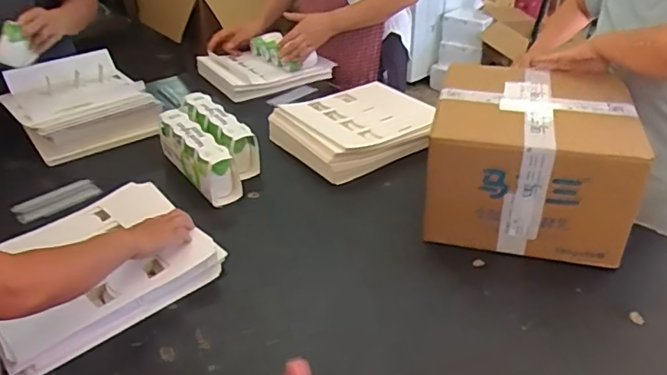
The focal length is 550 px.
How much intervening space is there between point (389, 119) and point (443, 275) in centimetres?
45.4

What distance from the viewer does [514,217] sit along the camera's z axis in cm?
89.5

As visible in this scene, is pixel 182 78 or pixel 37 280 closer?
pixel 37 280

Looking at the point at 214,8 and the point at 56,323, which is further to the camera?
the point at 214,8

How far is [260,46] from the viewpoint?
64.74 inches

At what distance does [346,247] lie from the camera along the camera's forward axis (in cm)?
98.2

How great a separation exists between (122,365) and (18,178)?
0.663 meters

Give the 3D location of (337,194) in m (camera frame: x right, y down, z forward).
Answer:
(0.009, 0.013, 1.127)

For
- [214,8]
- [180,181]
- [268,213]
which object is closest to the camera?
[268,213]

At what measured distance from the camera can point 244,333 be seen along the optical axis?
81.0cm

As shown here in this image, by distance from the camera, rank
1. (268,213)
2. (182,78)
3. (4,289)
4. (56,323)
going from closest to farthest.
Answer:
(4,289) → (56,323) → (268,213) → (182,78)

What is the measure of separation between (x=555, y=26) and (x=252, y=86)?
805mm

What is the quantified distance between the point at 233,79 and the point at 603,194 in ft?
3.279

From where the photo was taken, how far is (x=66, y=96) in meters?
1.390

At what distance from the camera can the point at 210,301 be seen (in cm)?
86.5

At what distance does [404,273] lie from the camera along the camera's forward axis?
0.928 metres

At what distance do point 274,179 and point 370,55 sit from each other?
0.584 meters

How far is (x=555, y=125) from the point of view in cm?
91.3

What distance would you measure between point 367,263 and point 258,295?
0.636 feet

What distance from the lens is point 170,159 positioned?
47.28 inches

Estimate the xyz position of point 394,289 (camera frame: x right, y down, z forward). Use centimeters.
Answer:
(9.9, 16.7, 90.3)

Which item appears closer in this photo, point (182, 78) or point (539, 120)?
point (539, 120)

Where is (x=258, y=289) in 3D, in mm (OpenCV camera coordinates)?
(-122, 165, 892)
